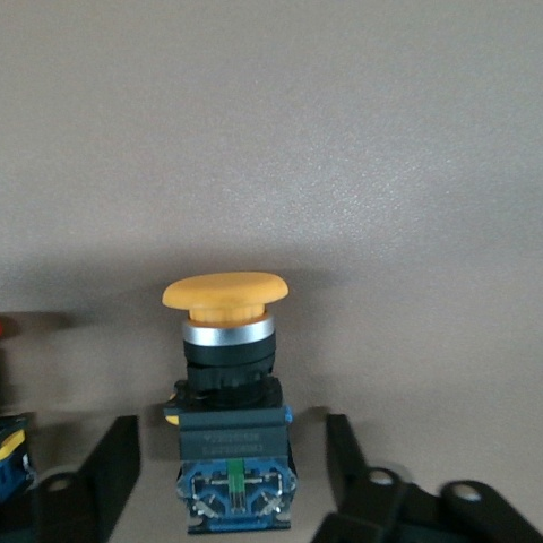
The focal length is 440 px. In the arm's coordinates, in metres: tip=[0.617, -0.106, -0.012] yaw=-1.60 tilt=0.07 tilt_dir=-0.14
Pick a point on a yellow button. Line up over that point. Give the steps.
Yellow button: at (224, 390)
Where the gripper would land: (231, 432)
Offset right in the image ≈ -0.001 m
Offset up in the image ≈ 0.024 m
Image right, in the arm's axes = (cos(yaw), sin(yaw)) = (cos(-1.60), sin(-1.60)) = (-0.029, -1.000)
Image up, in the arm's axes = (-sin(yaw), cos(yaw)) = (1.000, -0.029)
Move = offset right × image right + offset up × image up = -0.001 × (-0.029, -1.000) + 0.024 × (1.000, -0.029) = (0.024, 0.000) m
New position = tip + move = (0.617, -0.106) + (0.024, 0.000) = (0.641, -0.106) m
Distance to move = √(0.024² + 0.000²) = 0.024 m
Lined up already (within 0.02 m)? 0.024 ≥ 0.02, so no
